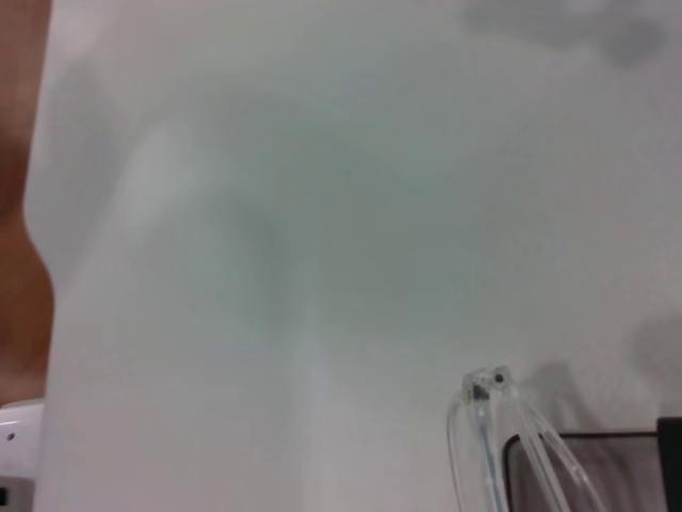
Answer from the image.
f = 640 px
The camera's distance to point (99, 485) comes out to 10.8 in.
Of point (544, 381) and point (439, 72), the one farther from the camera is point (439, 72).
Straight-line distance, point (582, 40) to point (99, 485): 11.8 in.
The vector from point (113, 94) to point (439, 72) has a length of 6.6 in.
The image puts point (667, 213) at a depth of 11.2 in.
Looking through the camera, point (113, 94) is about 13.4 in away.
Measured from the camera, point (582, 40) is 12.5 in away.
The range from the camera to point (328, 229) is 11.8 in.
